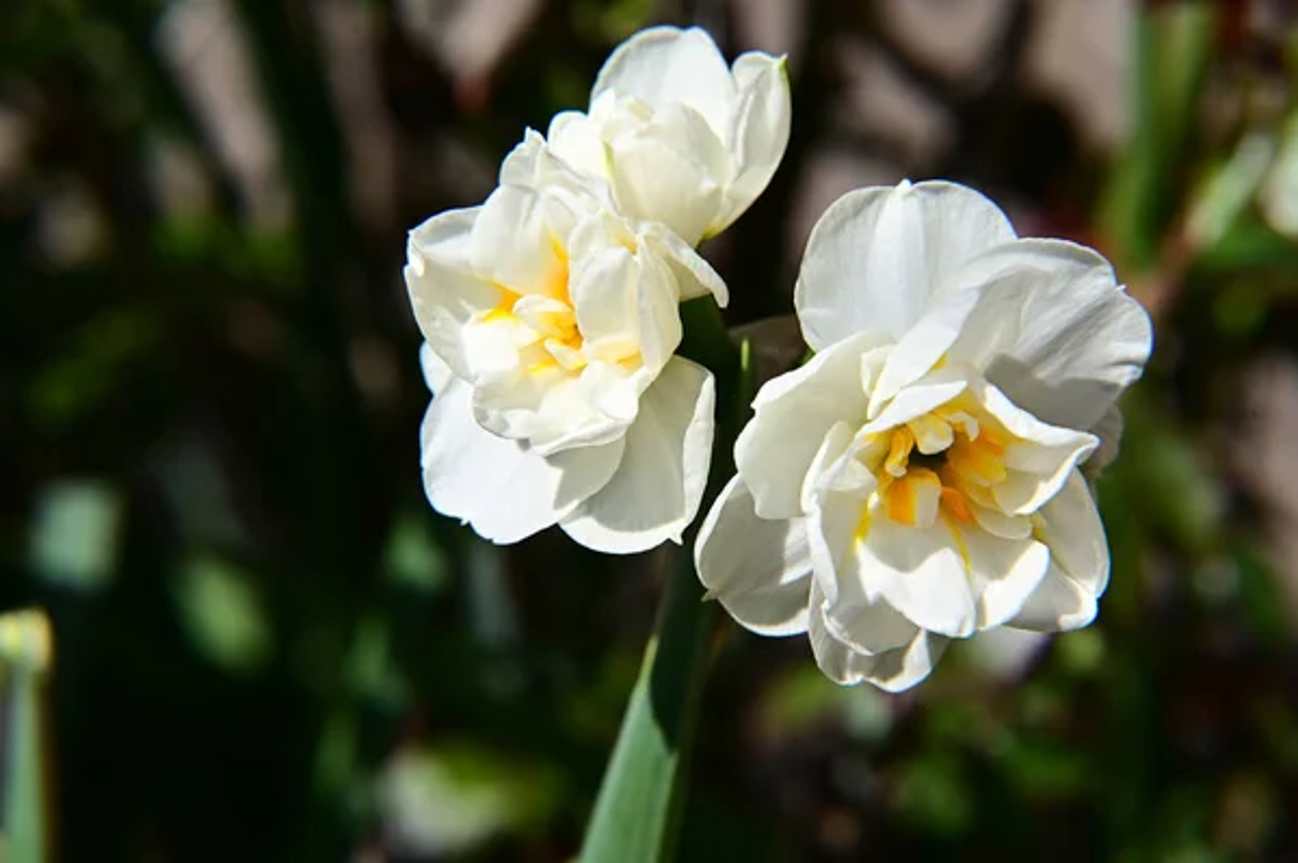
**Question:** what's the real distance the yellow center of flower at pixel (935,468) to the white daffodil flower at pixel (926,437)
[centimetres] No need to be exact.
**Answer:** Straight line: 1 centimetre.

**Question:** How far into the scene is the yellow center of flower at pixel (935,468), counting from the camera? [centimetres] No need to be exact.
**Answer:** I'd say 21 centimetres.

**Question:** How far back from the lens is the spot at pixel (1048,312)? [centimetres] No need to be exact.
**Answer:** About 20 centimetres from the camera.

